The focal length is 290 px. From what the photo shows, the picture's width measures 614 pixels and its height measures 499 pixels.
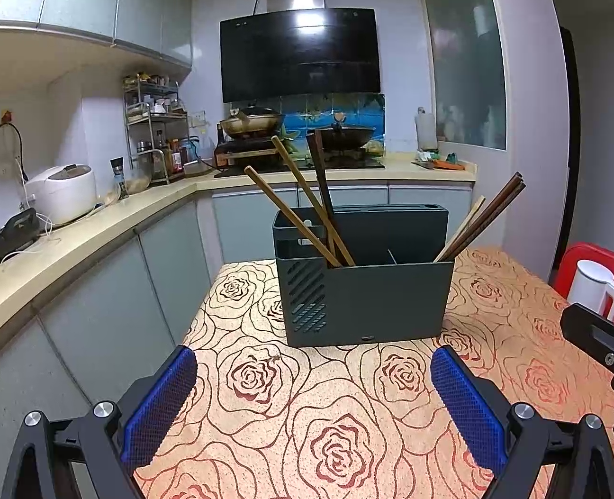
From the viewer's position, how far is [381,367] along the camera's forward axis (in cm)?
31.5

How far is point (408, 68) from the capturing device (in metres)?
1.38

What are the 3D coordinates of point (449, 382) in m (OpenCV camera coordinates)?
(0.052, 0.047, 0.089)

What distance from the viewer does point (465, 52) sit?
3.091 feet

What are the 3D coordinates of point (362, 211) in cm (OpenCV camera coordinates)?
(6.4, -4.5, 33.5)

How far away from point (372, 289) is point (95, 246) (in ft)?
2.09

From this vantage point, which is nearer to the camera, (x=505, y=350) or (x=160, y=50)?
(x=505, y=350)

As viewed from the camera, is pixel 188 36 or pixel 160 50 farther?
pixel 188 36

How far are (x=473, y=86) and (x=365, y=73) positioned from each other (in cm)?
58.5

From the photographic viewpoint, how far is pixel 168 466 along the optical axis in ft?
0.65

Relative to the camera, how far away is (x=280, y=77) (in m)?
1.36

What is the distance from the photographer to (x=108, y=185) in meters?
1.04

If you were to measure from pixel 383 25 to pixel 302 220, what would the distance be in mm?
1631

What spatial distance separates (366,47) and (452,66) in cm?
45.4

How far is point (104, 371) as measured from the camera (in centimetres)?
55.2

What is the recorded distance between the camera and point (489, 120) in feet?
2.92

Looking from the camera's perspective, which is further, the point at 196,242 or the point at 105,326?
the point at 196,242
